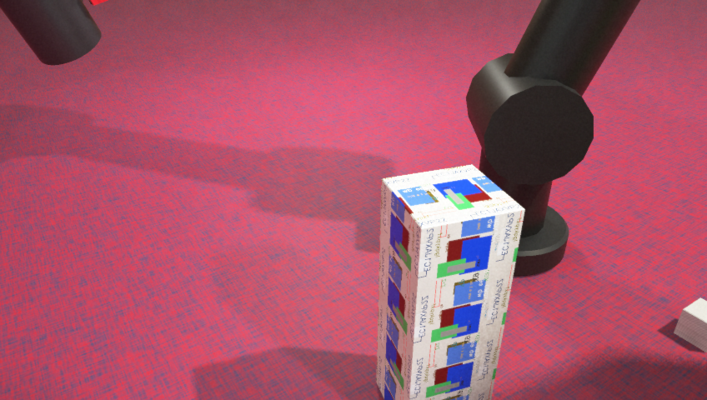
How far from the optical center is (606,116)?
106.4cm

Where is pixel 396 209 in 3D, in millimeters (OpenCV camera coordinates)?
(29, 7, 370)

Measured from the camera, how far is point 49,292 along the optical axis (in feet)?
1.982

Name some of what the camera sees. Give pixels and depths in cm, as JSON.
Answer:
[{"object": "box", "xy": [443, 283], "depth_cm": 36.2}]

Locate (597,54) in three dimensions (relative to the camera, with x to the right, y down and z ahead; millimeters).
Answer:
(237, -141, 530)

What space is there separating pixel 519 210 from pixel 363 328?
0.256m

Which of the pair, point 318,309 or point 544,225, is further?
point 544,225

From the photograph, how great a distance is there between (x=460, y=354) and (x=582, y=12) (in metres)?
0.337

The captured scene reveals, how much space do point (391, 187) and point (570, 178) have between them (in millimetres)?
552

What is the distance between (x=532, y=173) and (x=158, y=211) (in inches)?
19.47

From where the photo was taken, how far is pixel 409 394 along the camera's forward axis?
40.6 centimetres

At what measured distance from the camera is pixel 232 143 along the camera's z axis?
3.134 ft

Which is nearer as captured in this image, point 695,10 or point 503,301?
point 503,301

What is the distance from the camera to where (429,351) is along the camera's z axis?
0.390 metres

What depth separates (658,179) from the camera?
2.734 ft

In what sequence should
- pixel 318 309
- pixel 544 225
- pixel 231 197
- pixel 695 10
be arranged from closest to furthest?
pixel 318 309 → pixel 544 225 → pixel 231 197 → pixel 695 10

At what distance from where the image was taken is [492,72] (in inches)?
23.74

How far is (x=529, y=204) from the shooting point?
611mm
